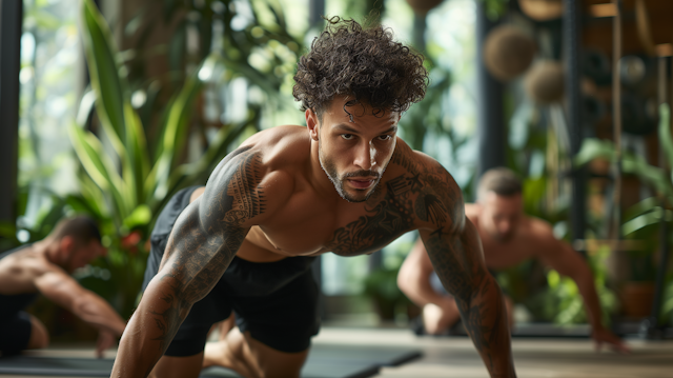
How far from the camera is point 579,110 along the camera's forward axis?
3.25 meters

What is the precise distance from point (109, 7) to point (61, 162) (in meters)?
1.11

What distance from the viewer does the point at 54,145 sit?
365 cm

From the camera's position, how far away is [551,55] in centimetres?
566

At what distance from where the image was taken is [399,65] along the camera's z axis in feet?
3.69

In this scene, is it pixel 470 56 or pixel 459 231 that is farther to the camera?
pixel 470 56

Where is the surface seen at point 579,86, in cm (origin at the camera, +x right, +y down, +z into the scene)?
(131, -55, 326)

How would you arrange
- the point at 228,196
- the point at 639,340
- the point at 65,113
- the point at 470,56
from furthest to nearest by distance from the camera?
the point at 470,56, the point at 65,113, the point at 639,340, the point at 228,196

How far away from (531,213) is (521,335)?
1.27 metres

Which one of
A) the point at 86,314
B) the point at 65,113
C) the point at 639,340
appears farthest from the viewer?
the point at 65,113

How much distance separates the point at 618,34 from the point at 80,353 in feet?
9.68

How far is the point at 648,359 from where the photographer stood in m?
2.48

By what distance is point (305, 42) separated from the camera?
388 cm

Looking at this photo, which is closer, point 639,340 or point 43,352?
point 43,352

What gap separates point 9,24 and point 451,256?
2.59 m

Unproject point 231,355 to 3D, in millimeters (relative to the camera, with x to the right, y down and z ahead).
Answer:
(-342, 544, 1980)

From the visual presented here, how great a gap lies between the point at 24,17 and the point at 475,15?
9.47 ft

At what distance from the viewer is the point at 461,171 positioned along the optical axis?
5176 mm

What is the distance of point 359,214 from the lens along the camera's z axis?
1.29 metres

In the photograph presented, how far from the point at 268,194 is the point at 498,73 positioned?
8.89 ft

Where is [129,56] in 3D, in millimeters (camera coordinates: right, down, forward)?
(-1295, -831, 3795)

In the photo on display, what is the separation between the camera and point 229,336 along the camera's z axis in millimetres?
2014

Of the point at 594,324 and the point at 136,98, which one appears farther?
the point at 136,98
